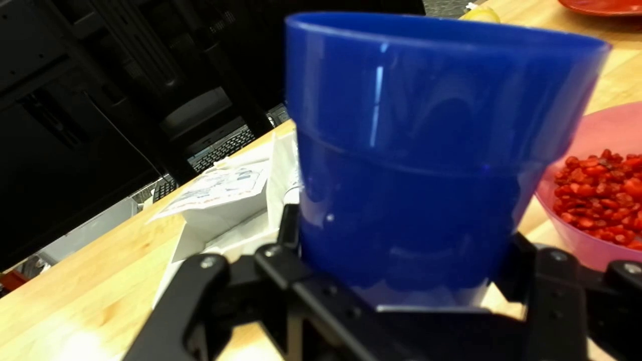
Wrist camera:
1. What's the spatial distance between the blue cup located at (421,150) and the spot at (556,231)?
Straight line: 20.4 cm.
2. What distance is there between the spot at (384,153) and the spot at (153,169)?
Close to 116.1 cm.
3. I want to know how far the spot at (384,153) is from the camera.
Looks like 8.7 cm.
